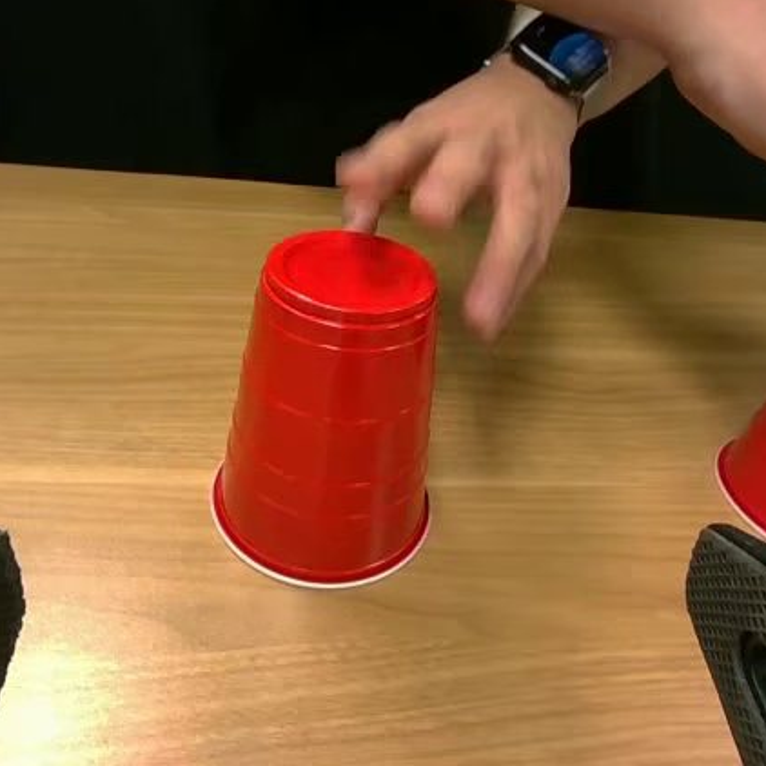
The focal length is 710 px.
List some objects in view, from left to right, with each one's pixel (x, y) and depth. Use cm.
1. red plastic cup: [320, 483], 25.4 cm
2. black smartwatch: [570, 58], 34.0 cm

